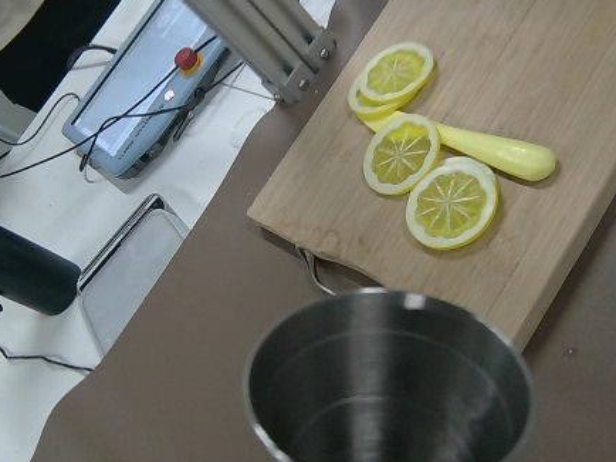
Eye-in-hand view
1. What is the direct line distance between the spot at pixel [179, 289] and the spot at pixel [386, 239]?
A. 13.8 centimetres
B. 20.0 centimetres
B. 20.0 centimetres
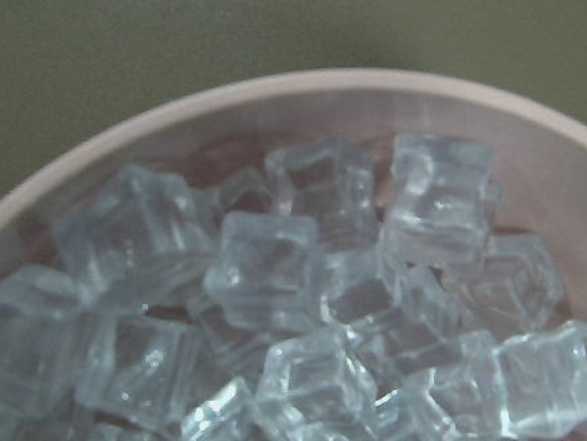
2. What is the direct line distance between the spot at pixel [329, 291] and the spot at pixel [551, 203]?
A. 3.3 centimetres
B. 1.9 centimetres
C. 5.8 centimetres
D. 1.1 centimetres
C. 5.8 centimetres
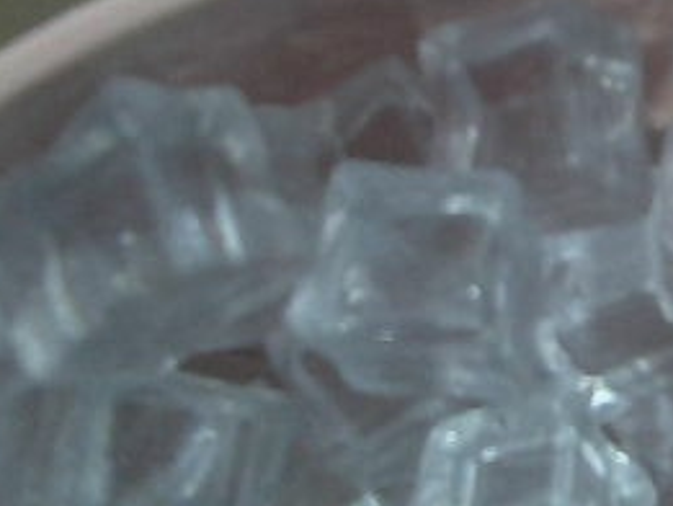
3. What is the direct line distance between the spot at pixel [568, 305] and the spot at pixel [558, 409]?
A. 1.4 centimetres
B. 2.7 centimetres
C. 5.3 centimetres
A. 1.4 centimetres
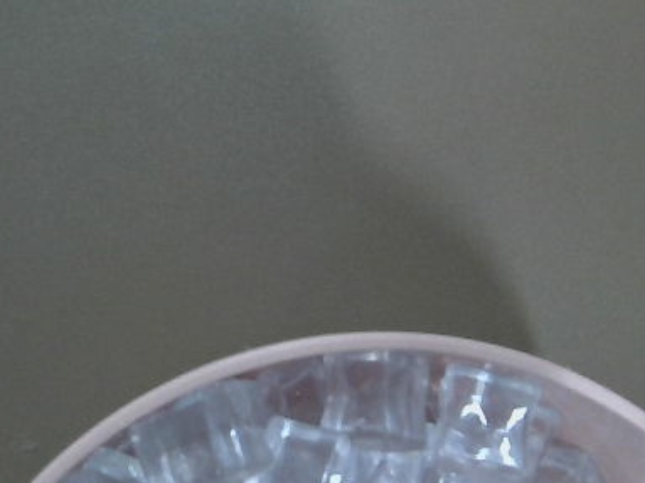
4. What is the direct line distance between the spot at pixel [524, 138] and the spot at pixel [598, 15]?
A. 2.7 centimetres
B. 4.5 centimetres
B. 4.5 centimetres
